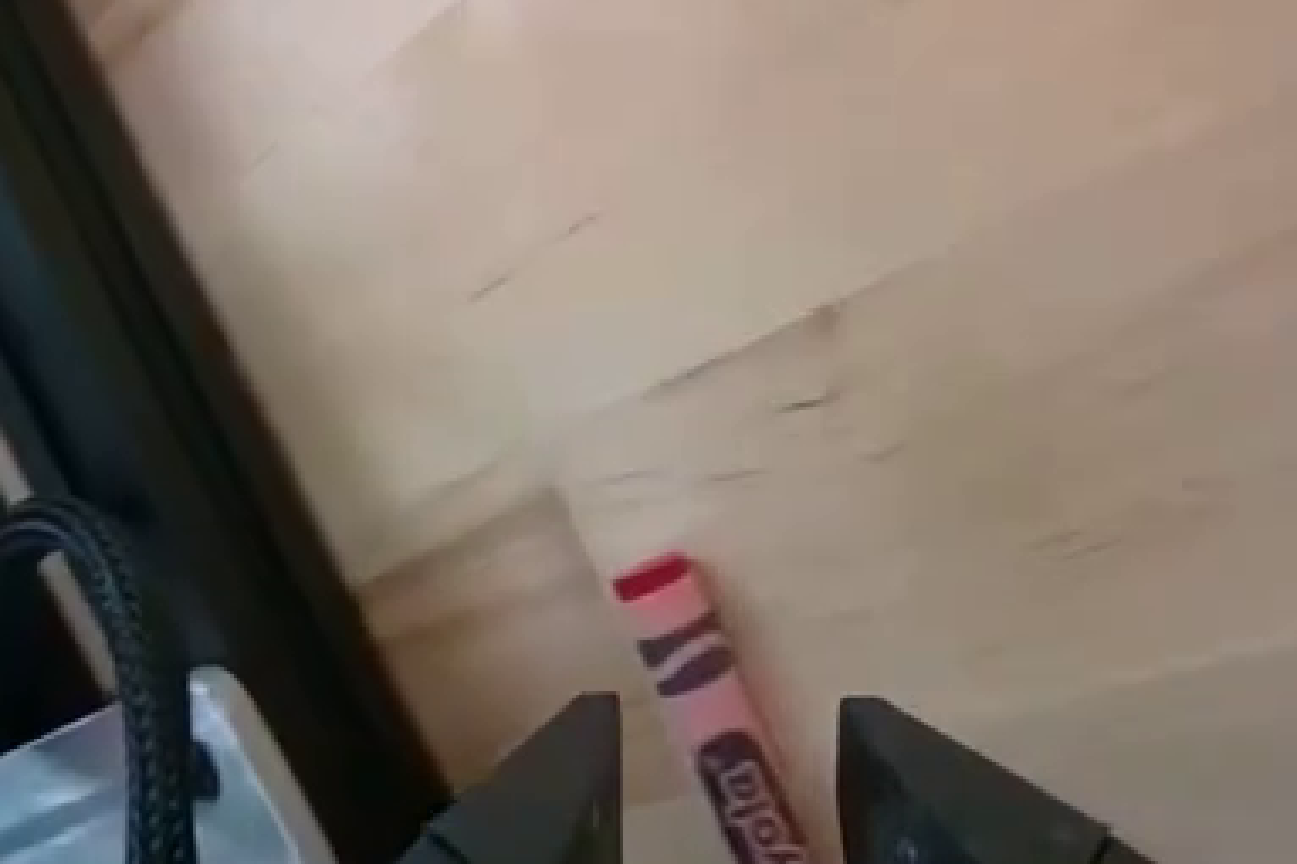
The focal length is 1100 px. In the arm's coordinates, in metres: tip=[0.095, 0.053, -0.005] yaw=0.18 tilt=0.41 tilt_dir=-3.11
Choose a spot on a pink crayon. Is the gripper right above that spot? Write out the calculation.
Pink crayon: pixel (716, 730)
Going straight down, the gripper lands at: (765, 703)
Gap right in the picture ≈ -0.005 m
Gap up in the picture ≈ -0.004 m
Picture right, in the arm's axes = (cos(yaw), sin(yaw)) = (cos(0.18), sin(0.18)) = (0.984, 0.179)
Picture up, in the arm's axes = (-sin(yaw), cos(yaw)) = (-0.179, 0.984)
Move = gap right · picture right + gap up · picture up = -0.005 · (0.984, 0.179) + (-0.004) · (-0.179, 0.984) = (-0.004, -0.005) m
New position = tip + move = (0.095, 0.053) + (-0.004, -0.005) = (0.091, 0.048) m
Length of the move = √((-0.004)² + (-0.005)²) = 0.006 m
Lined up (within 0.02 m)? 0.006 < 0.02, so yes
